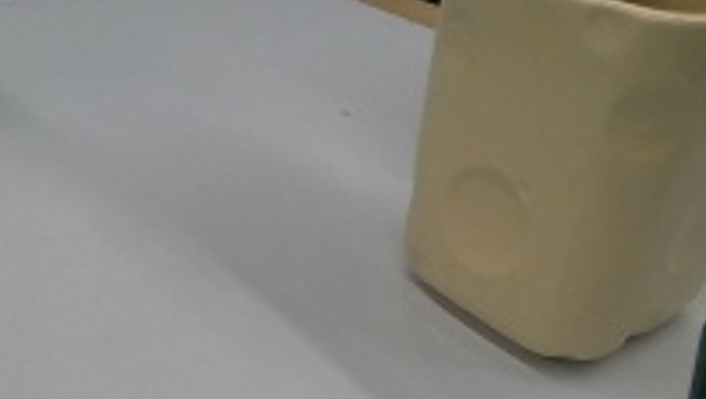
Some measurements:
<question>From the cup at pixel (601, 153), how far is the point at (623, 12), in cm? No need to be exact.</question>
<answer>About 3 cm.</answer>
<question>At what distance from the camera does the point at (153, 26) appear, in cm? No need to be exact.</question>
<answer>About 51 cm.</answer>
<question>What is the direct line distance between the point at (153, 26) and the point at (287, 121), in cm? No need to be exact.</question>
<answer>About 17 cm.</answer>
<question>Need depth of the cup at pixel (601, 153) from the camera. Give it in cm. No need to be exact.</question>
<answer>About 21 cm.</answer>
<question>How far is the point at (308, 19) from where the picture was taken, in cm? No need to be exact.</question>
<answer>About 55 cm.</answer>
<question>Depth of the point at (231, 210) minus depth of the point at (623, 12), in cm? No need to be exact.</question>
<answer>About 12 cm.</answer>
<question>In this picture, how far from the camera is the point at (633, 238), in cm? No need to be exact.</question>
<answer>About 22 cm.</answer>
